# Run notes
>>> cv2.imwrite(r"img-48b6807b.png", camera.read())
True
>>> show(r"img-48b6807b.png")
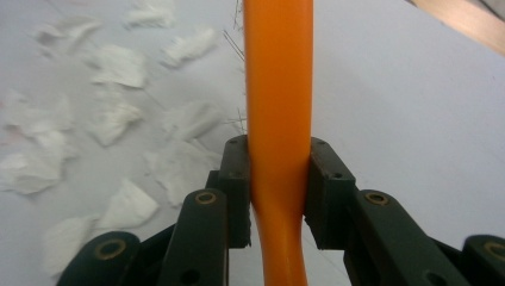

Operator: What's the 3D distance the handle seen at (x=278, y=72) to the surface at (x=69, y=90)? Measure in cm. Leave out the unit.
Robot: 22.0
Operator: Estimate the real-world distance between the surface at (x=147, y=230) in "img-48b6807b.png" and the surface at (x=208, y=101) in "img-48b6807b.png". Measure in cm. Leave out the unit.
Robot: 11.4
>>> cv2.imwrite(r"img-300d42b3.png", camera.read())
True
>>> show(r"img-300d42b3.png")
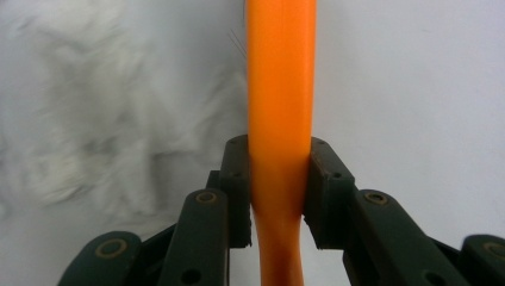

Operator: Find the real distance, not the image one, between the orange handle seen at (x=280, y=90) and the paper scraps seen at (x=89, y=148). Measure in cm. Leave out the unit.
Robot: 10.7
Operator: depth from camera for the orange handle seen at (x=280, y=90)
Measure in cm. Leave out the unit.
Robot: 8.3
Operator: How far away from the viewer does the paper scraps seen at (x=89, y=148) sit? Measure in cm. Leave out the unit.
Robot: 13.3
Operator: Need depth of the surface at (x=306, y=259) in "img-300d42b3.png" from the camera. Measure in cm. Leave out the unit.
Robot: 16.2
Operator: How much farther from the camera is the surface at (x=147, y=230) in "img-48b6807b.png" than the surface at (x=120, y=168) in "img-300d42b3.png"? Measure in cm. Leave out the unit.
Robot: 4.4
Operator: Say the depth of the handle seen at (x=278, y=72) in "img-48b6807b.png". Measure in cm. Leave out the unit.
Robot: 8.1
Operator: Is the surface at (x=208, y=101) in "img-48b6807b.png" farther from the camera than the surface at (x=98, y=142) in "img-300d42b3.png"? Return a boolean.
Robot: true
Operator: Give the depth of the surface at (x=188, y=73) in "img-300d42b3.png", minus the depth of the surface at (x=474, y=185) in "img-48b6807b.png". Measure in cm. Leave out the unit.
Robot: -7.2
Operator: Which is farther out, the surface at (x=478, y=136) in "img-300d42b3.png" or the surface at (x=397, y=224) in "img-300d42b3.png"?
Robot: surface at (x=478, y=136) in "img-300d42b3.png"
